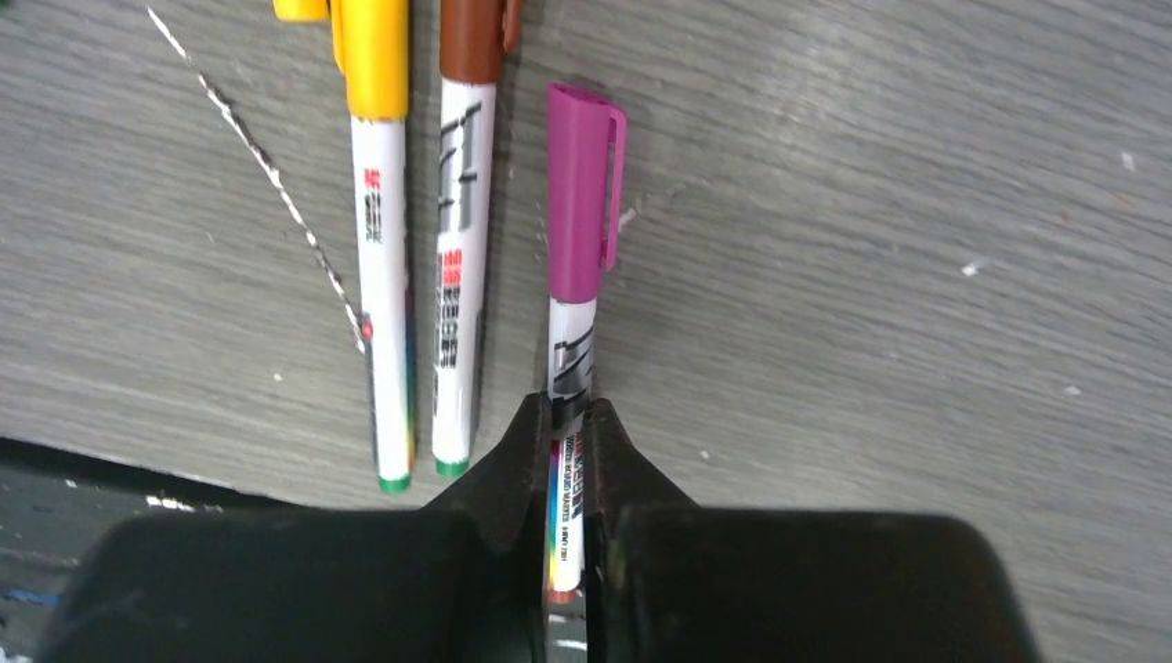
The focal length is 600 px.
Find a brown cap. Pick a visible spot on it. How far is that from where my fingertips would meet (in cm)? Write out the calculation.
Where the fingertips would meet: at (566, 411), depth ≈ 14.9 cm
Brown cap: at (494, 37), depth ≈ 10.5 cm
Forward = object depth − fingertip depth = 10.5 − 14.9 = -4.4 cm
Right of the fingertips ≈ -1.2 cm
Down from the fingertips ≈ -7.1 cm
Distance = √(forward² + right² + down²) = √((-4.4)² + (-1.2)² + (-7.1)²) = 8.4 cm
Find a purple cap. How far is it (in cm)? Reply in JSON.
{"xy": [588, 120], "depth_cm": 10.9}
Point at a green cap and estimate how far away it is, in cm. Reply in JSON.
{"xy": [393, 486], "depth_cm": 16.0}
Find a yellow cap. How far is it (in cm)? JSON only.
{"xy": [368, 42], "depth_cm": 10.4}
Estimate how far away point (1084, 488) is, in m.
0.17
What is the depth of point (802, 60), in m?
0.11
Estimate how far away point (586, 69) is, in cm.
11.4
